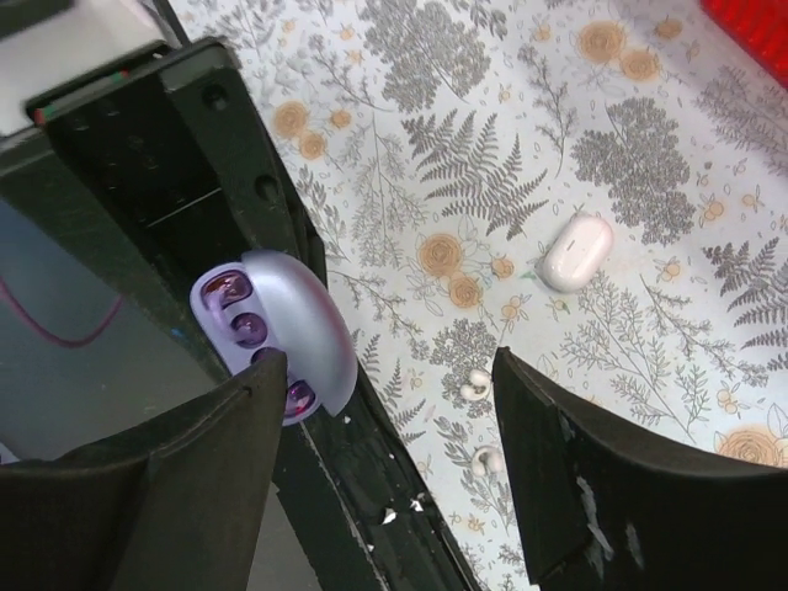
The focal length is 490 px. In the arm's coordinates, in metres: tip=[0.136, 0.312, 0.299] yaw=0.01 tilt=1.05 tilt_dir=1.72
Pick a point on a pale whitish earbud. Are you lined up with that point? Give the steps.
Pale whitish earbud: at (480, 388)
Going straight down, the gripper lands at: (474, 373)
Error right in the image ~ 0.004 m
Error up in the image ~ -0.013 m
Image right, in the arm's axes = (cos(yaw), sin(yaw)) = (cos(0.01), sin(0.01)) = (1.000, 0.010)
Image up, in the arm's axes = (-sin(yaw), cos(yaw)) = (-0.010, 1.000)
Move = error right * image right + error up * image up = 0.004 * (1.000, 0.010) + (-0.013) * (-0.010, 1.000) = (0.004, -0.013) m
Target = tip + move = (0.136, 0.312) + (0.004, -0.013) = (0.140, 0.299) m
Length of the move = sqrt(0.004**2 + (-0.013)**2) = 0.014 m
Lined up (within 0.02 m)? 0.014 < 0.02, so yes
